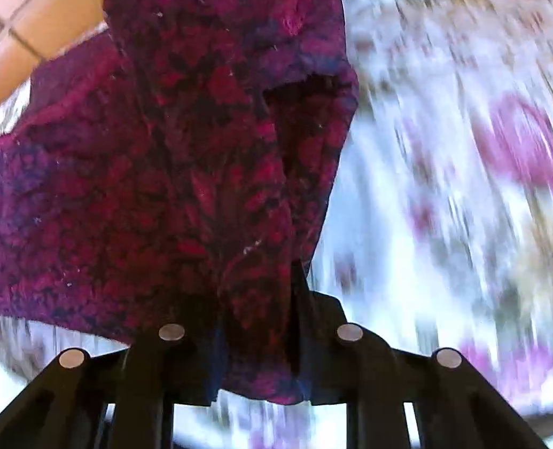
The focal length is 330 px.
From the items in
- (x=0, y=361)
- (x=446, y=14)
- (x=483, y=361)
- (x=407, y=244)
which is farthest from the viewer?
(x=0, y=361)

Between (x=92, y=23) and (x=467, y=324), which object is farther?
(x=92, y=23)

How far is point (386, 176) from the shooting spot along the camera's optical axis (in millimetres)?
162

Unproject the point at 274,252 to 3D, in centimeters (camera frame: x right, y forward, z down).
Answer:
(-0.1, 9.7, 0.8)

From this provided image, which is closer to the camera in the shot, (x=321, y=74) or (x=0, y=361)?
(x=321, y=74)

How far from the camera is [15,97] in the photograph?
515mm

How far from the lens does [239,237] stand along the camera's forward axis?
0.315ft

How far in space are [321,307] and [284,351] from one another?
21 millimetres

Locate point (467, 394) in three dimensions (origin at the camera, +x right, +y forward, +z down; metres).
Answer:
(0.043, 0.056, 0.039)

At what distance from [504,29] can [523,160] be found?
114 millimetres

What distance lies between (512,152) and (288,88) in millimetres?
136

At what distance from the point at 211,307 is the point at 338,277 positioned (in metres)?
0.081

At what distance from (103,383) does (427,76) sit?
0.714ft

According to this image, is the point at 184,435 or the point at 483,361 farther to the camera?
the point at 184,435

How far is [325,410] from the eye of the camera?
13.3cm

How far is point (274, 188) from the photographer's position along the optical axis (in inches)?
3.80

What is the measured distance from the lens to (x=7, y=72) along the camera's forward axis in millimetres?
598

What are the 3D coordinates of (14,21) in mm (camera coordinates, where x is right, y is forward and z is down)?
(-608, 456, -454)

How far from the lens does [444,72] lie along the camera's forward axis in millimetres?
169

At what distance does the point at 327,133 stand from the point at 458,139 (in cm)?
7.3

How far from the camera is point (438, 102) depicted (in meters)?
0.164

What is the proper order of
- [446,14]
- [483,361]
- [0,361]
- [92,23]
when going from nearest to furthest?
[483,361] < [446,14] < [0,361] < [92,23]

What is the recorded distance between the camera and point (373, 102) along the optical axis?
0.181 metres
